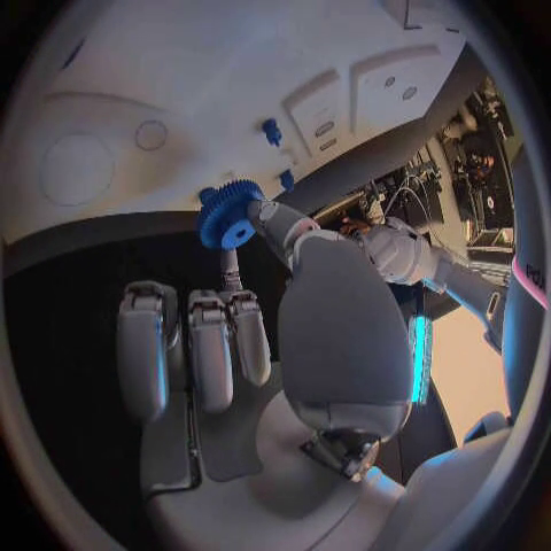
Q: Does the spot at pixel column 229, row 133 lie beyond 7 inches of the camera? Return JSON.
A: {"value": false}
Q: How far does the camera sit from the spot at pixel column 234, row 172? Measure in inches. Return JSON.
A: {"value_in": 6.9}
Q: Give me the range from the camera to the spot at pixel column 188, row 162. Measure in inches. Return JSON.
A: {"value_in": 4.8}
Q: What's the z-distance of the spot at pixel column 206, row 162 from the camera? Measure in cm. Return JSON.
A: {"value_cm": 13.4}
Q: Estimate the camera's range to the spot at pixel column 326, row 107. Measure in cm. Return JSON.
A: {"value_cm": 11.2}
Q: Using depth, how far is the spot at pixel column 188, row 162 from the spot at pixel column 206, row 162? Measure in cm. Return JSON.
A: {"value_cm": 1.9}
